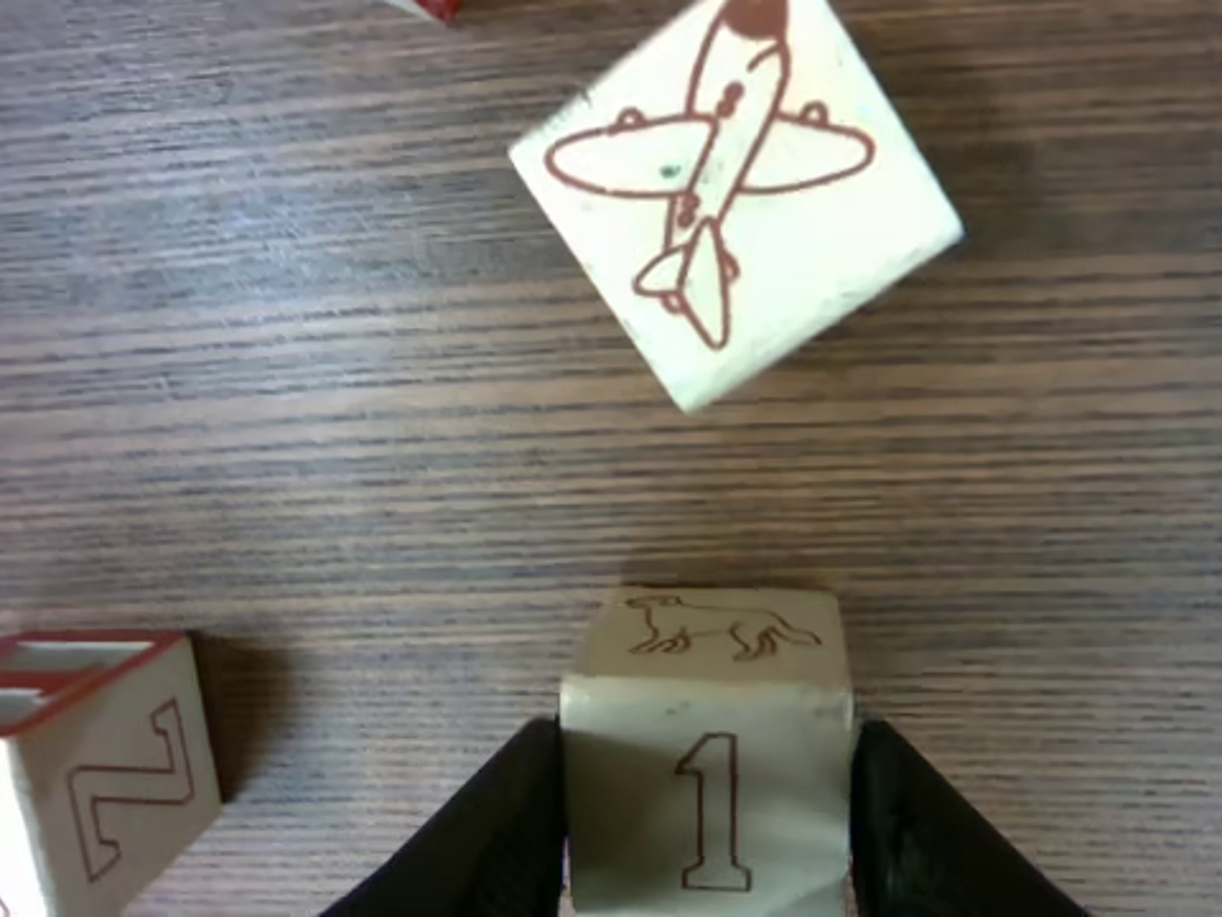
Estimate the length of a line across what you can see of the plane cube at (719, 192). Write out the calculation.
True size ≈ 3.0 cm
Edges: (589, 279), (879, 85)
Size in the image = √((879 − 589)² + (279 − 85)²) = 349 px
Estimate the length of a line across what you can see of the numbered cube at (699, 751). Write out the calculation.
True size ≈ 2.9 cm
Edges: (563, 751), (856, 751)
Size in the image = 856 − 563 = 293 px
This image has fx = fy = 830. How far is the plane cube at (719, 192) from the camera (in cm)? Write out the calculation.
Distance = focal length × true size / size in the image = 830 × 3.0 / 349 = 7.1 cm
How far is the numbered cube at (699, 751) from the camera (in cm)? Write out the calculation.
Distance = focal length × true size / size in the image = 830 × 2.9 / 293 = 8.2 cm
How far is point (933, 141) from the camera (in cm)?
9.9
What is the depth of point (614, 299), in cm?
7.4
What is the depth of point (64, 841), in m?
0.100
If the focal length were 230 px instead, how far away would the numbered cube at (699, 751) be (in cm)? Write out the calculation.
Distance = focal length × true size / size in the image = 230 × 2.9 / 293 = 2.3 cm
